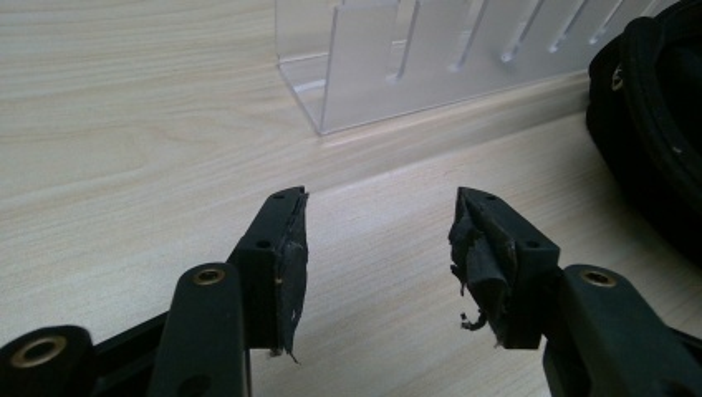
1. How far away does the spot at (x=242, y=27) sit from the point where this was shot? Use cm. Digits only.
23.7
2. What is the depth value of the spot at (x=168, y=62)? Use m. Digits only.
0.206
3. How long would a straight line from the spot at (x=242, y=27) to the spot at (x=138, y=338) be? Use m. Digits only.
0.224
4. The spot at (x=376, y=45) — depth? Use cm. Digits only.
15.2
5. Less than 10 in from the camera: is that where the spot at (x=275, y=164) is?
yep
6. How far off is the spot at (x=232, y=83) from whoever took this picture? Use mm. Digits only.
203
